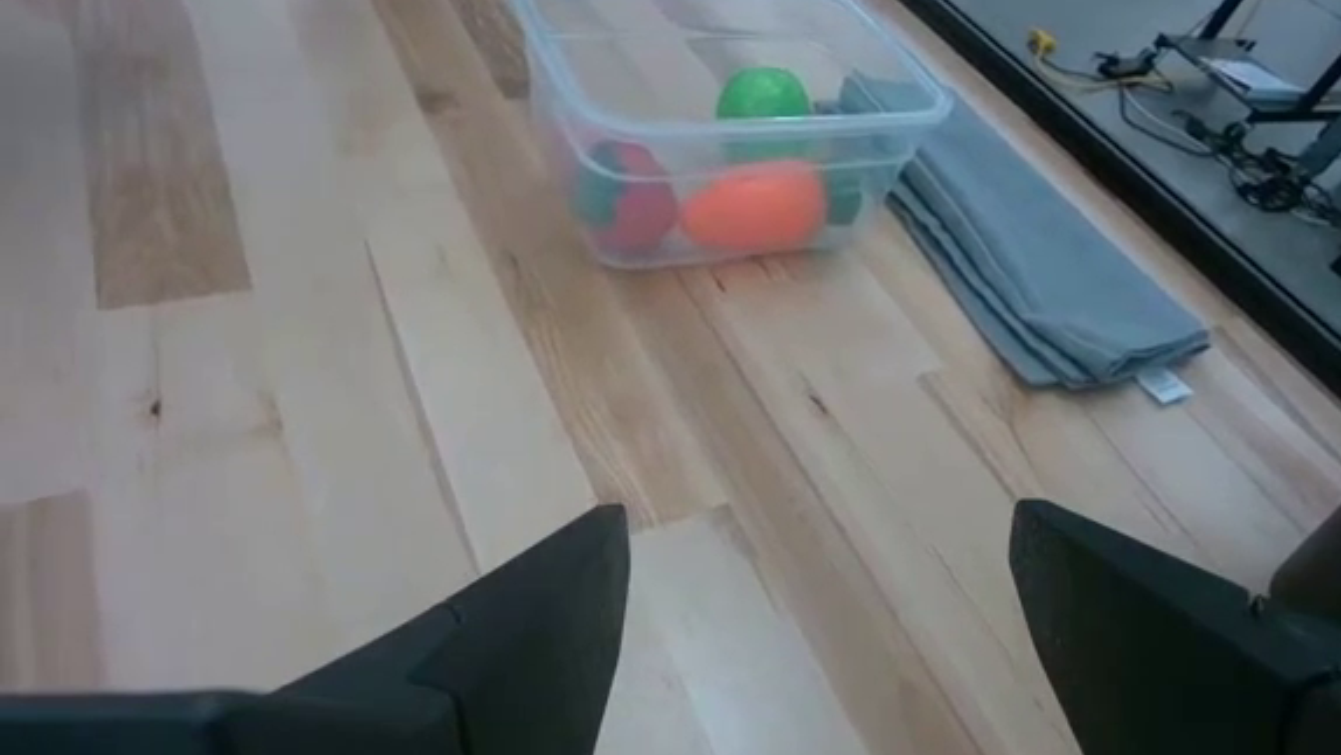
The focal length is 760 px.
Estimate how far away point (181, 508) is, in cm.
22.7
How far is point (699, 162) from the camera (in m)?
0.29
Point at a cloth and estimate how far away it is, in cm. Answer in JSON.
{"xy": [1066, 309], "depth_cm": 38.3}
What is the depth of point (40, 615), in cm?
20.1
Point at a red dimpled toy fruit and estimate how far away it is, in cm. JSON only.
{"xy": [624, 206], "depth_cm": 30.6}
